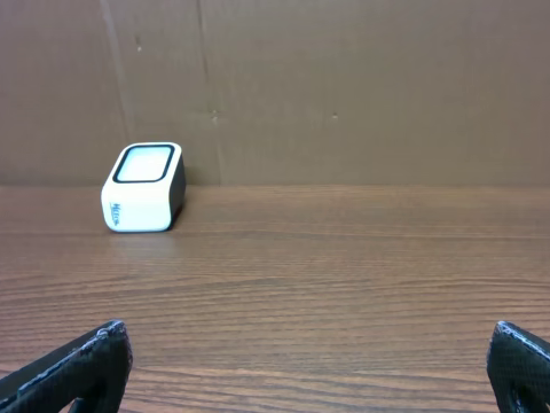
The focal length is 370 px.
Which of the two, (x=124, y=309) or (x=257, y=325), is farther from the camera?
(x=124, y=309)

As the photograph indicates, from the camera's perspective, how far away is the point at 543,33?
49.4cm

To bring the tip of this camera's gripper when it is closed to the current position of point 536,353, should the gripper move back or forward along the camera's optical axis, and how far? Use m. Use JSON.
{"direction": "back", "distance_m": 0.024}

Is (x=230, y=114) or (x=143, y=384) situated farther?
(x=230, y=114)

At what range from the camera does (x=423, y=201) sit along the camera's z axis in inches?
21.88

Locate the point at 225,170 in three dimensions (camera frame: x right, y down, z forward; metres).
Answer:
(-0.084, -0.062, 0.647)

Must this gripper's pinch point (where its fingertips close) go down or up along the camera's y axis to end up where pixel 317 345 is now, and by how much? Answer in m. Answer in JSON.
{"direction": "down", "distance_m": 0.087}

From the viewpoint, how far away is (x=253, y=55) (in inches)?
22.04

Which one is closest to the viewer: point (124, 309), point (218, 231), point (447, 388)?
point (447, 388)

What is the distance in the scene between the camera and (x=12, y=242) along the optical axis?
1.691 ft

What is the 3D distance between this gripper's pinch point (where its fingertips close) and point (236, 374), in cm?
23.4

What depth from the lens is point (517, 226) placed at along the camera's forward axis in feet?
1.561

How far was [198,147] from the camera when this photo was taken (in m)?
0.635

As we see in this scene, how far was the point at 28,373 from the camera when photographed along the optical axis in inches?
2.77

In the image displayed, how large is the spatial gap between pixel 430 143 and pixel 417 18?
18.8 cm

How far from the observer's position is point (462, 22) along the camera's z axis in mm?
502

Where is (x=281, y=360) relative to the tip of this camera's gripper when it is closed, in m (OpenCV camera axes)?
(-0.002, 0.094, 0.216)

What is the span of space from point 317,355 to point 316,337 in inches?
0.76

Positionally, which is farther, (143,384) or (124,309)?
(124,309)

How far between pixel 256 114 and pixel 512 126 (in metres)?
0.409

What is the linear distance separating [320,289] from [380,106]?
325 millimetres

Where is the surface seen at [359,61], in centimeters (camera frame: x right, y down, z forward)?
(12.6, -21.6, 54.4)

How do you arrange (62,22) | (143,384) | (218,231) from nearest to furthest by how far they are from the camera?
(143,384) < (218,231) < (62,22)

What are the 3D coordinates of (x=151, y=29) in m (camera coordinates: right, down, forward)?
(-0.180, -0.261, 0.561)

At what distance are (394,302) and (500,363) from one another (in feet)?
0.955

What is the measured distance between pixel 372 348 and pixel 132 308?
23.7cm

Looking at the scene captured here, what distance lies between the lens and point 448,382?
278mm
